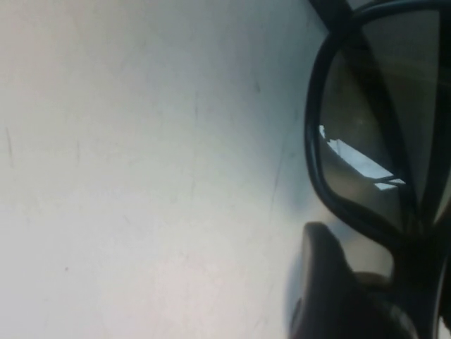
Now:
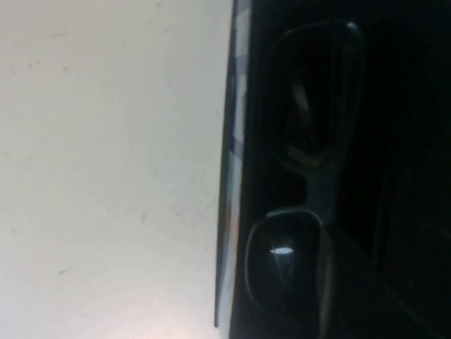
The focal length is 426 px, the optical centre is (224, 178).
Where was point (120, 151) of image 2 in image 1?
out of view
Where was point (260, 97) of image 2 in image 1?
out of view
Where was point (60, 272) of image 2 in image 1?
out of view
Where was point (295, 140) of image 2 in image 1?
out of view
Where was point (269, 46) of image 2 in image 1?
out of view
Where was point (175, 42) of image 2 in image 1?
out of view
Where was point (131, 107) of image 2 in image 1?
out of view
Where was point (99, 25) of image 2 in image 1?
out of view
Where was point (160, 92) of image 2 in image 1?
out of view
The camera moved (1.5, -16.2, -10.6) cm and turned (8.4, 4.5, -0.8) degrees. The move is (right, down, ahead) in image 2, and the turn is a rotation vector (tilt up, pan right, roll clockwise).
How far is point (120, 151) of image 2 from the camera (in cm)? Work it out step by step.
Match in image 1: out of view, so can't triangulate
Estimated depth ≈ 19.2 cm
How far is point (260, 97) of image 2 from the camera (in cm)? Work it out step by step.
Match in image 1: out of view, so can't triangulate
Estimated depth ≈ 18.4 cm
